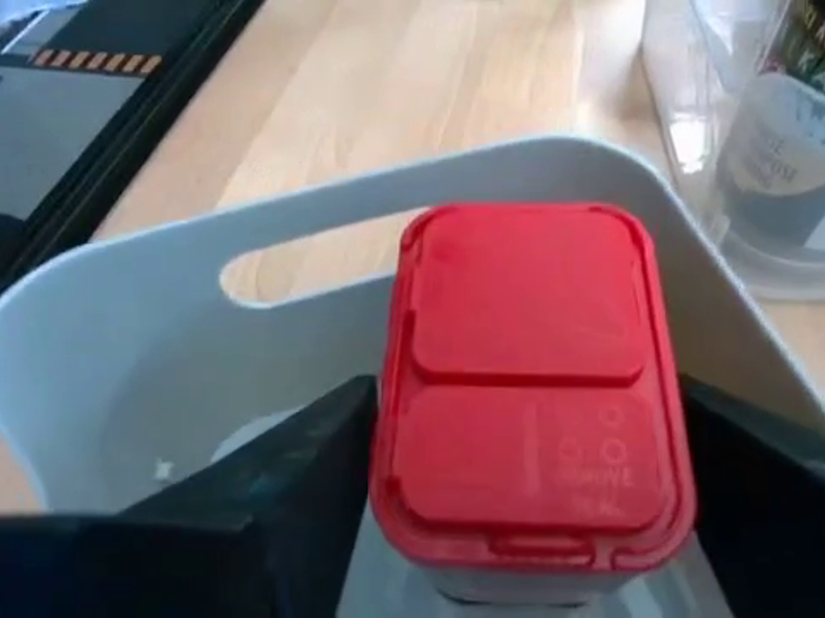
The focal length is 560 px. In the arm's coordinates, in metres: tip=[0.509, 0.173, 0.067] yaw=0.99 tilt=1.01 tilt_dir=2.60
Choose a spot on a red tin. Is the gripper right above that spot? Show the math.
Red tin: pixel (528, 404)
Spot straight below the gripper: (518, 404)
Gap right in the image: about 0.000 m
Gap up in the image: about -0.013 m
Image right, in the arm's axes = (cos(yaw), sin(yaw)) = (cos(0.99), sin(0.99)) = (0.549, 0.836)
Image up, in the arm's axes = (-sin(yaw), cos(yaw)) = (-0.836, 0.549)
Move = gap right * image right + gap up * image up = 0.000 * (0.549, 0.836) + (-0.013) * (-0.836, 0.549) = (0.011, -0.007) m
Goal = tip + move = (0.509, 0.173) + (0.011, -0.007) = (0.520, 0.166) m
Distance to move = sqrt(0.011^2 + (-0.007)^2) = 0.013 m
Lined up (within 0.02 m)? 0.013 < 0.02, so yes
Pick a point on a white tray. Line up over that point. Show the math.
White tray: pixel (88, 327)
Spot straight below the gripper: (518, 404)
Gap right in the image: about -0.091 m
Gap up in the image: about 0.017 m
Image right, in the arm's axes = (cos(yaw), sin(yaw)) = (cos(0.99), sin(0.99)) = (0.549, 0.836)
Image up, in the arm's axes = (-sin(yaw), cos(yaw)) = (-0.836, 0.549)
Move = gap right * image right + gap up * image up = -0.091 * (0.549, 0.836) + 0.017 * (-0.836, 0.549) = (-0.064, -0.067) m
Goal = tip + move = (0.509, 0.173) + (-0.064, -0.067) = (0.445, 0.106) m
Distance to move = sqrt((-0.064)^2 + (-0.067)^2) = 0.093 m
Already lined up (within 0.02 m)? 0.093 >= 0.02, so no
